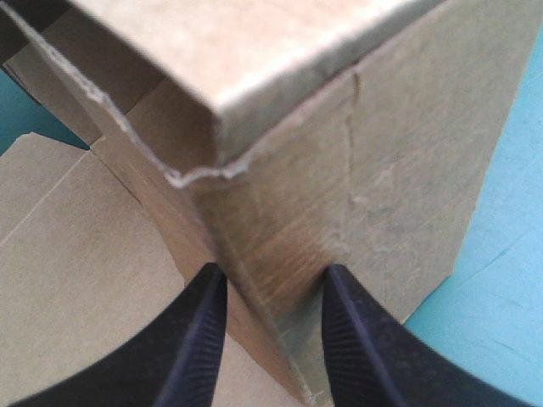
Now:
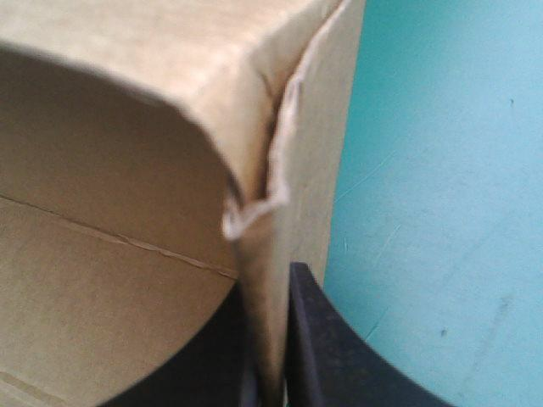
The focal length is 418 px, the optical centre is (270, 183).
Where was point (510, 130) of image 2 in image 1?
out of view
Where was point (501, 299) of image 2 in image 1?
out of view
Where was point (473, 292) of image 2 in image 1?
out of view
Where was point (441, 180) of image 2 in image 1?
out of view
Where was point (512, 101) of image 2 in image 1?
out of view
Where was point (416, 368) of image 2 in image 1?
[532, 299]
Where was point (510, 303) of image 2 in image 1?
out of view
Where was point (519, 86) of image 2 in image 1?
out of view
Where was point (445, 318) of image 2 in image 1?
out of view
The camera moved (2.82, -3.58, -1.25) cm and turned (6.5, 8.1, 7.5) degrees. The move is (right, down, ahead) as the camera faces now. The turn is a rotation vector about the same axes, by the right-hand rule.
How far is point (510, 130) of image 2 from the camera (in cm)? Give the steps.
In image 1: out of view, so can't triangulate
Depth: about 28.8 cm
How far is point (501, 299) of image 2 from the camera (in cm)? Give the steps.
In image 1: out of view, so can't triangulate
Depth: about 24.2 cm
